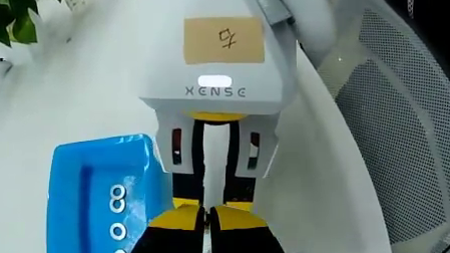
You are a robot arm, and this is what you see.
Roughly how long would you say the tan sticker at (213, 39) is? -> roughly 0.025 m
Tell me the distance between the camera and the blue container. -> roughly 0.230 m
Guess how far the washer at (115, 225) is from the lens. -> roughly 0.190 m
